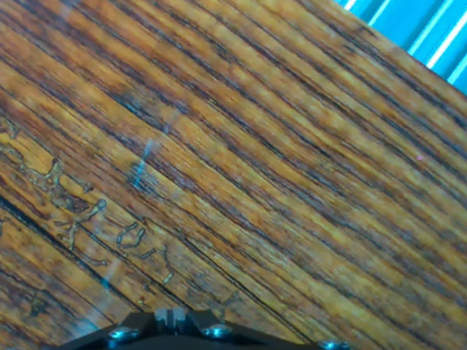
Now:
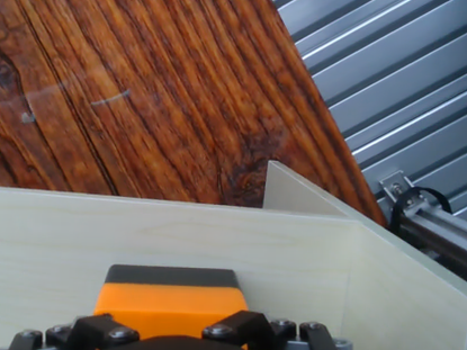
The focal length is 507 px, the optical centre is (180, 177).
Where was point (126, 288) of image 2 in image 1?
out of view
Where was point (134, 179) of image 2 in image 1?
out of view
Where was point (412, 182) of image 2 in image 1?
out of view
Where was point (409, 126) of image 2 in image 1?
out of view
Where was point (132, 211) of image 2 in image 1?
out of view
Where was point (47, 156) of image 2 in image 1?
out of view
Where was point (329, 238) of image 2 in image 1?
out of view
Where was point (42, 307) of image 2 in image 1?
out of view
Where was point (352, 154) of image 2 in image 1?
out of view
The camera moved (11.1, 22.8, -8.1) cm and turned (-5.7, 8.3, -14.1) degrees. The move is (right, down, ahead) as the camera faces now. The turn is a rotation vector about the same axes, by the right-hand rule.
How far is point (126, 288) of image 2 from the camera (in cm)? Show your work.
Match in image 1: out of view, so can't triangulate
Depth ≈ 22.0 cm
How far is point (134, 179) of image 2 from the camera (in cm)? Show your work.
Match in image 1: out of view, so can't triangulate
Depth ≈ 55.9 cm
